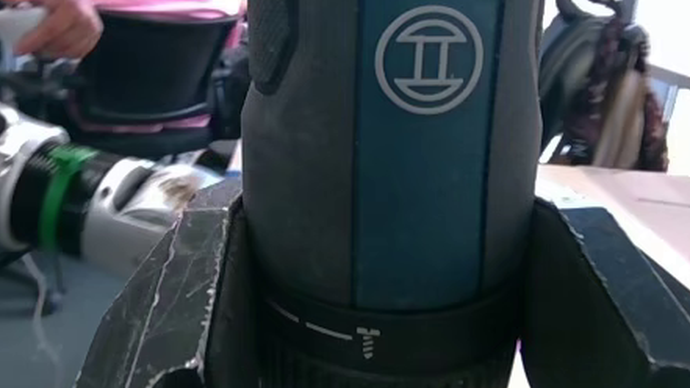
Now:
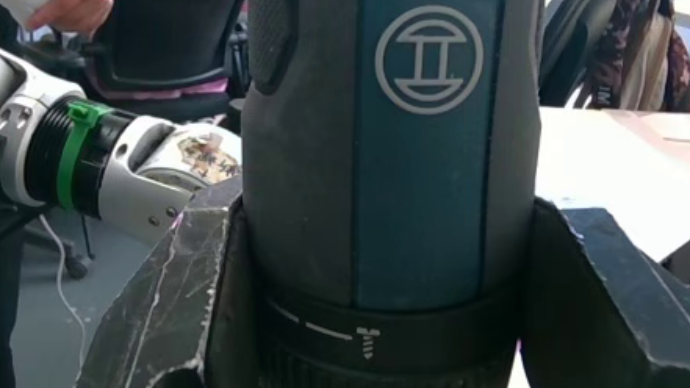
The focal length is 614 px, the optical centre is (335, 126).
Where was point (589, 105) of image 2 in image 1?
[564, 160]
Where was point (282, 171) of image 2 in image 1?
on the gripper
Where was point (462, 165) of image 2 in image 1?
on the gripper
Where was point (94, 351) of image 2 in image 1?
on the gripper
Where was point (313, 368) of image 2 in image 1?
on the gripper
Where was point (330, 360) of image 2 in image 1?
on the gripper
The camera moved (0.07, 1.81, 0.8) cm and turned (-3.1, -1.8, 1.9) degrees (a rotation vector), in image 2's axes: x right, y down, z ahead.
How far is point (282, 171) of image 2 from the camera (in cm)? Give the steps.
Same point in image 1: it moves with the camera, so can't triangulate
Depth: about 7.1 cm
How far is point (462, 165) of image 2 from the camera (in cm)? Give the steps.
Same point in image 1: it moves with the camera, so can't triangulate
Depth: about 6.8 cm
